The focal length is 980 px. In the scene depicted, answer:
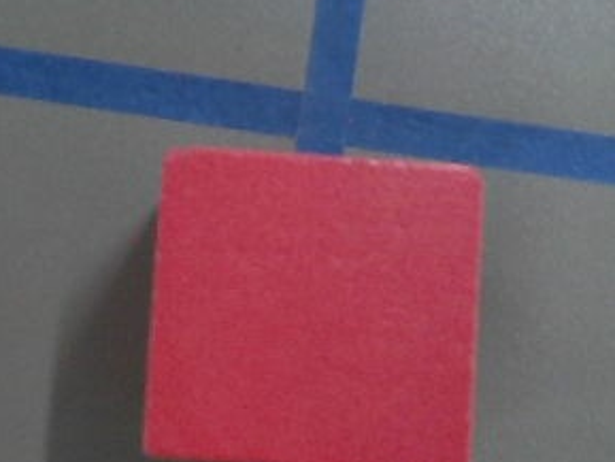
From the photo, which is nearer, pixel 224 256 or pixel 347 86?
pixel 224 256

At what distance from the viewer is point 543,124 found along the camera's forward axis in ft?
0.70

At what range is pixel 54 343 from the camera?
0.20 metres

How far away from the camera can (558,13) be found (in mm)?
215

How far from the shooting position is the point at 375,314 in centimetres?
15.7

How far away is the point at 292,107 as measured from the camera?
8.15 inches

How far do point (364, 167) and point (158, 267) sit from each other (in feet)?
0.12

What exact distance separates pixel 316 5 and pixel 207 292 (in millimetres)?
81

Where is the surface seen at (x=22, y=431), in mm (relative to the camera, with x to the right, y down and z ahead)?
(-58, 41, 195)

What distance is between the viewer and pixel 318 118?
0.681ft

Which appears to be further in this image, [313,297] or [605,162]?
[605,162]

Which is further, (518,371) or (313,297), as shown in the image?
(518,371)

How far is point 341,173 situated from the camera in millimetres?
158

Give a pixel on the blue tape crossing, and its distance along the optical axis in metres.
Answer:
(326, 118), 0.208 metres

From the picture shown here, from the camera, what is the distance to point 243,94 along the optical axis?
0.676ft

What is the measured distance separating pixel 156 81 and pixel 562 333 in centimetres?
9.8

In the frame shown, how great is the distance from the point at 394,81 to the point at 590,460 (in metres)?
0.09

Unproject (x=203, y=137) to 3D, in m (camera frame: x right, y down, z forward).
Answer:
(-0.022, -0.020, 0.204)
